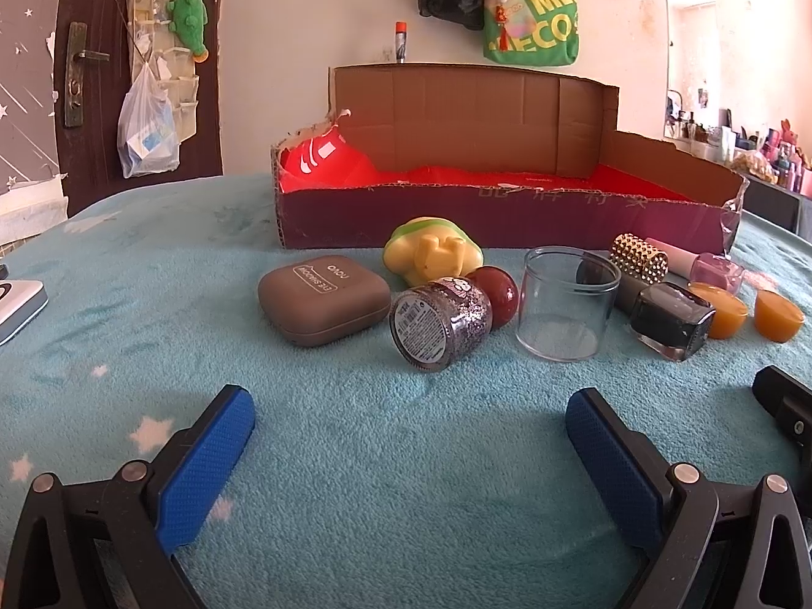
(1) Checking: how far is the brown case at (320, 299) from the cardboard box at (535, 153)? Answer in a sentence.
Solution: distance from the brown case at (320, 299) to the cardboard box at (535, 153) is roughly 40.8 centimeters
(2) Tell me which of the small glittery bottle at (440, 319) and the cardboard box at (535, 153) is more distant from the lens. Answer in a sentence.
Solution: Given the small glittery bottle at (440, 319) and the cardboard box at (535, 153), the farther one from the lens is the cardboard box.
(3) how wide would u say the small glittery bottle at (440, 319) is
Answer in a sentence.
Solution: To grasp the small glittery bottle at (440, 319), the gripper must open about 3.7 centimeters.
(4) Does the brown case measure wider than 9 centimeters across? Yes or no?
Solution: No
